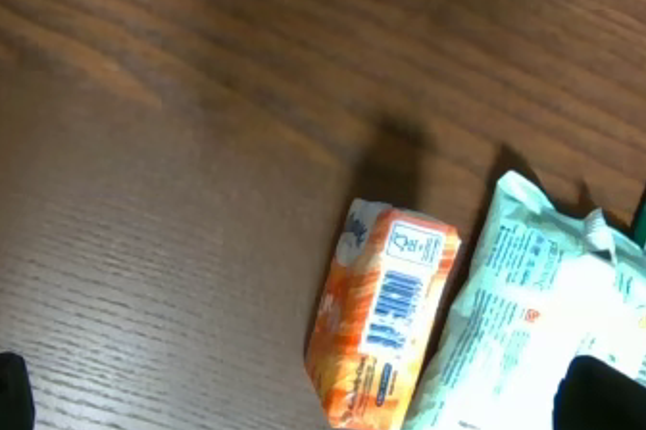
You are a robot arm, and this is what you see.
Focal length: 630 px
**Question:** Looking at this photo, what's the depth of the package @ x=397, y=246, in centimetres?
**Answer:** I'd say 20.3 centimetres.

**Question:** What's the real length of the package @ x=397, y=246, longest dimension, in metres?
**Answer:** I'd guess 0.074 metres.

